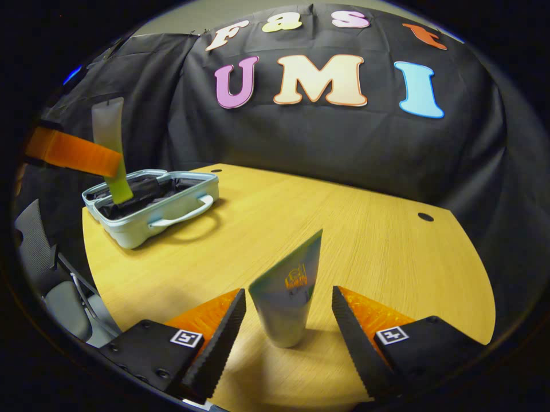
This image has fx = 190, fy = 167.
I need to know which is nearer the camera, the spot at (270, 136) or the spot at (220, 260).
spot at (220, 260)
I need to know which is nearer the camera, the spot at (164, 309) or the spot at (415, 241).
spot at (164, 309)
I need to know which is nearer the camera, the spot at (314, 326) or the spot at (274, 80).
spot at (314, 326)
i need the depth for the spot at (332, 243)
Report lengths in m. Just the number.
0.343
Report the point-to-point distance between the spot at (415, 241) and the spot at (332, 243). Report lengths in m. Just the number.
0.206
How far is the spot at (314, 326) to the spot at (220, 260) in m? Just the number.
0.191
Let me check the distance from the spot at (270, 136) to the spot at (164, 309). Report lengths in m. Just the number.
0.752
